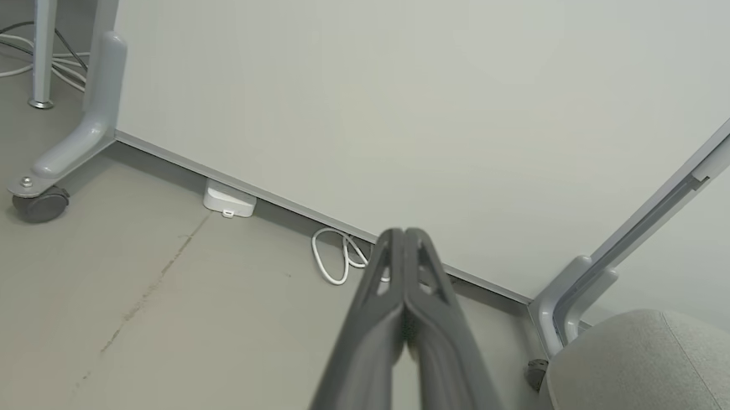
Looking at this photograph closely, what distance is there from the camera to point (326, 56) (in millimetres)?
666

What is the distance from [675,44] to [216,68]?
0.74 metres

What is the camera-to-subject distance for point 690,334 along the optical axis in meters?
0.53

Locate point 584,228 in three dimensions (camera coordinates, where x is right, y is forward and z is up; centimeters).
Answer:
(45.5, 80.2, -4.8)

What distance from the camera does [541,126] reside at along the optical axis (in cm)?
69.1

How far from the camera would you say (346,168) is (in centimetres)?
77.5

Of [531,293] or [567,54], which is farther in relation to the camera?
[531,293]

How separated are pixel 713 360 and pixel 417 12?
0.65 m

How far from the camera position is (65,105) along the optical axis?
89.3cm

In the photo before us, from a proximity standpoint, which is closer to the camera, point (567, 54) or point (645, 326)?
point (645, 326)

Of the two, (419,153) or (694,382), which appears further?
(419,153)

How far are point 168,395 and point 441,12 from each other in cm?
65.0

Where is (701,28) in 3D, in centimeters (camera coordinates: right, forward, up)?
(52.5, 57.6, 28.0)

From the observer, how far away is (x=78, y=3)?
1262mm

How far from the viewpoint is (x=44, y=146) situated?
0.79m

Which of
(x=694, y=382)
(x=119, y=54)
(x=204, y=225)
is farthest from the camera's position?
(x=204, y=225)

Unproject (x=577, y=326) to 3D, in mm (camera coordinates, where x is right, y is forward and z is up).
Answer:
(505, 916, -290)

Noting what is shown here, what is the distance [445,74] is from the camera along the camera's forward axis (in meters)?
0.66

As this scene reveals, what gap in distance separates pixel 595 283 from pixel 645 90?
447 mm

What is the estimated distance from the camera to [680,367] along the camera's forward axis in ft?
1.60

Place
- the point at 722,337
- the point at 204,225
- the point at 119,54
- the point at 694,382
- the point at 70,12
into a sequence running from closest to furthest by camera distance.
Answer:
the point at 694,382 → the point at 722,337 → the point at 119,54 → the point at 204,225 → the point at 70,12

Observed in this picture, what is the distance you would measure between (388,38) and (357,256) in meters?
0.46

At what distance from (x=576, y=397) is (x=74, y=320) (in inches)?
28.46
